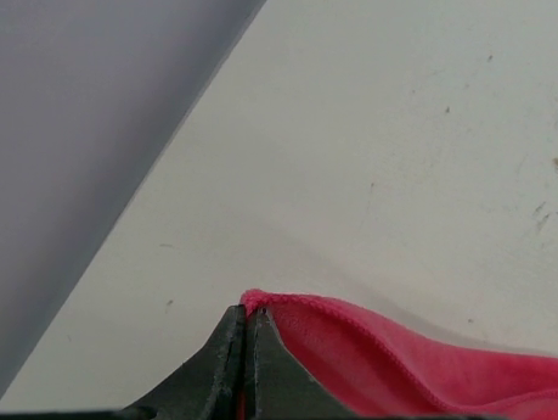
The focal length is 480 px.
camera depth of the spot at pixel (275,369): 92 millimetres
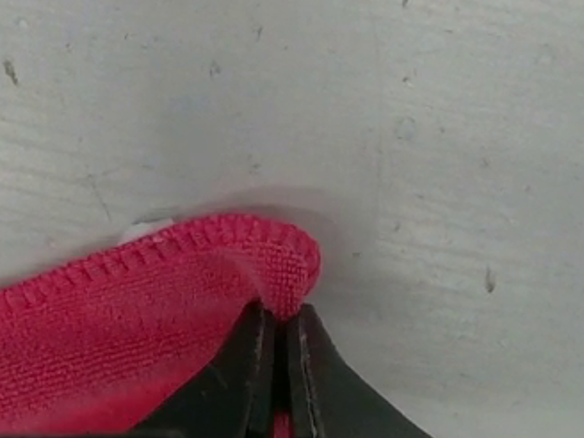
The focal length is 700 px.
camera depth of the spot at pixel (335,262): 149 millimetres
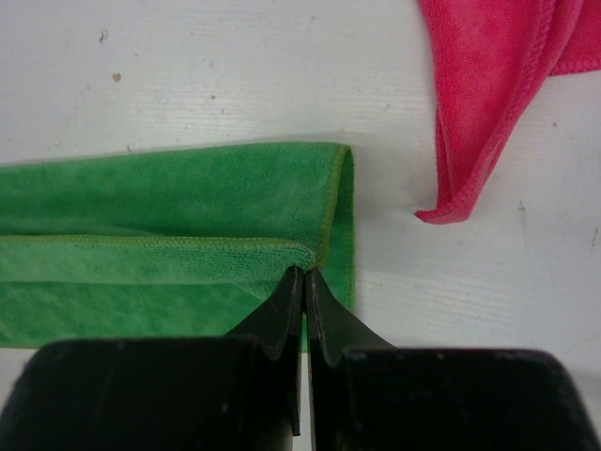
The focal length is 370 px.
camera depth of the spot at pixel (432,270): 232 millimetres
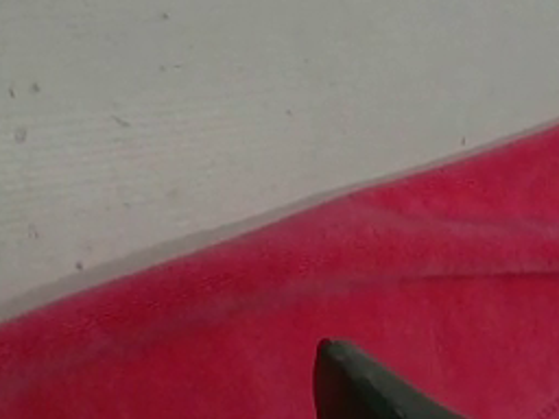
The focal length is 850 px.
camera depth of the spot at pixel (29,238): 258 millimetres
